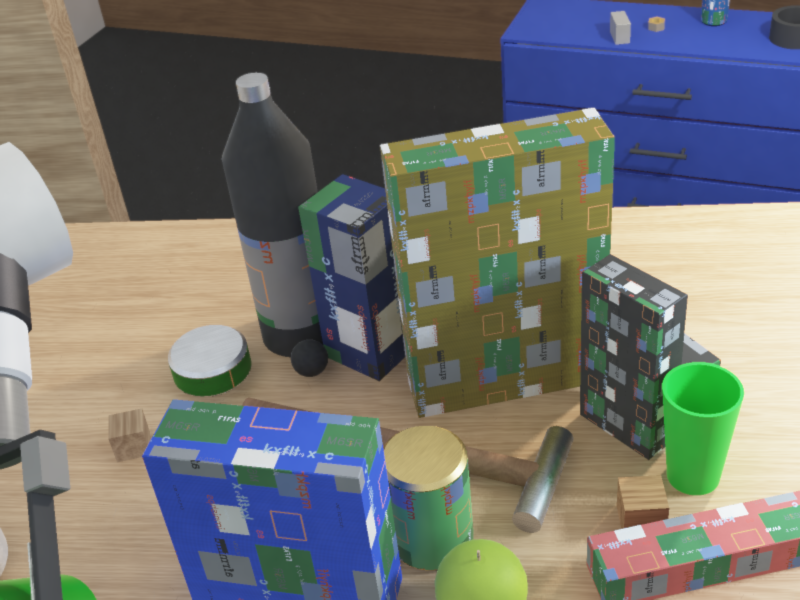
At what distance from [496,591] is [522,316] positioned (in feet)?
0.930

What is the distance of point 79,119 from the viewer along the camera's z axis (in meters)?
1.908

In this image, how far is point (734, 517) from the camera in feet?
2.938

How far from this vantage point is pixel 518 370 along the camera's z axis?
1.061m

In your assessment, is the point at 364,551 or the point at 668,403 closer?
the point at 364,551

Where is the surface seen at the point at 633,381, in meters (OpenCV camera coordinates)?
(0.211, 0.073, 0.966)

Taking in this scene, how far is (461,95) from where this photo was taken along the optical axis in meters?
3.526

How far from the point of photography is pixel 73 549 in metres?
0.986

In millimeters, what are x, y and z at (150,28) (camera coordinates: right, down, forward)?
(-972, -1058, 4174)

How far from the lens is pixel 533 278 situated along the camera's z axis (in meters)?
0.994

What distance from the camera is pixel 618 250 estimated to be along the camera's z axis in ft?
4.151

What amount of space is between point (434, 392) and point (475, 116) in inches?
96.57

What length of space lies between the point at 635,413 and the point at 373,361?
0.277 metres

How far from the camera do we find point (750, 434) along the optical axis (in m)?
1.019

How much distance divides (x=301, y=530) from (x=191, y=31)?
358.4cm

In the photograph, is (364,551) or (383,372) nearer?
(364,551)

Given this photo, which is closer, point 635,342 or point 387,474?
point 387,474
